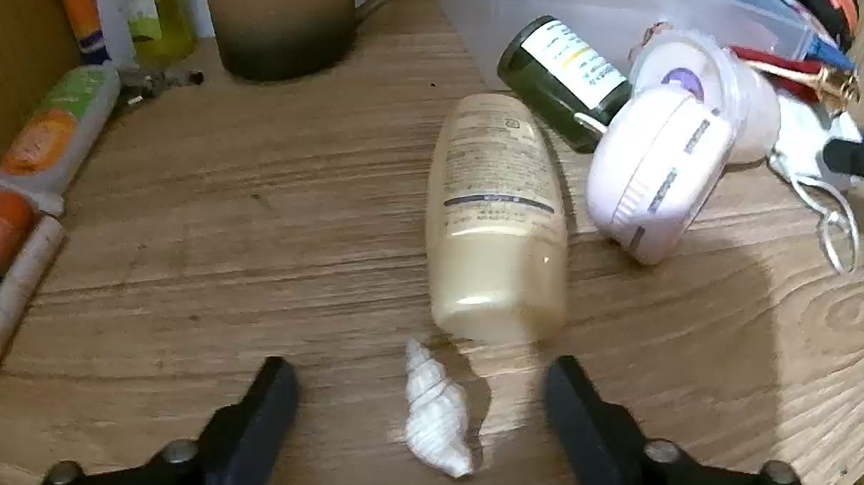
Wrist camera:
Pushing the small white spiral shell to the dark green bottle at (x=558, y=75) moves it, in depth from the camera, farther
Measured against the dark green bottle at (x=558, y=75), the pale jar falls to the right in the image.
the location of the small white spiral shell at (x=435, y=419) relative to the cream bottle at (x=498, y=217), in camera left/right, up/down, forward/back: 1.9 cm to the left, 5.4 cm down and 2.0 cm back
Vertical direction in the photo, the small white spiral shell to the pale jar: up.
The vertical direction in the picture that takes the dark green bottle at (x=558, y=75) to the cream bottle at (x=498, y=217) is down.
